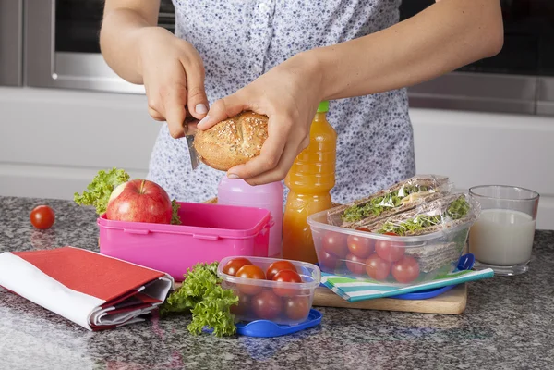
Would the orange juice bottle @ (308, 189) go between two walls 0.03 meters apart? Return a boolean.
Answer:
false
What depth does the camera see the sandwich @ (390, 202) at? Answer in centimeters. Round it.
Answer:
142 centimeters.
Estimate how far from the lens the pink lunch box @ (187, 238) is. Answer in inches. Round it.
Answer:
About 54 inches from the camera.
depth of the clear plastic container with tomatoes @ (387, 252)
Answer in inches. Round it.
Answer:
53 inches, roughly.
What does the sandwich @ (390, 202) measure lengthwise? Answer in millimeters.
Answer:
Maybe 140 millimeters.
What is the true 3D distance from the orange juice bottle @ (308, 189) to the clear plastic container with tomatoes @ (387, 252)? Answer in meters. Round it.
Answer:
About 0.15 meters, straight-line.
